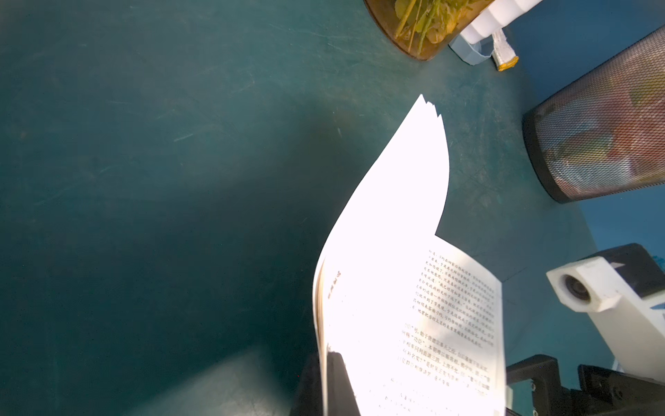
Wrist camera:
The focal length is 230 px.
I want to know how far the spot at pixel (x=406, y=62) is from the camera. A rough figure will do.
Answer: 27 centimetres
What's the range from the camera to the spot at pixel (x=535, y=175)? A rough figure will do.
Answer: 38 centimetres
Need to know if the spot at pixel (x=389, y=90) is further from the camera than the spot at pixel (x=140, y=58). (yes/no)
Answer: Yes
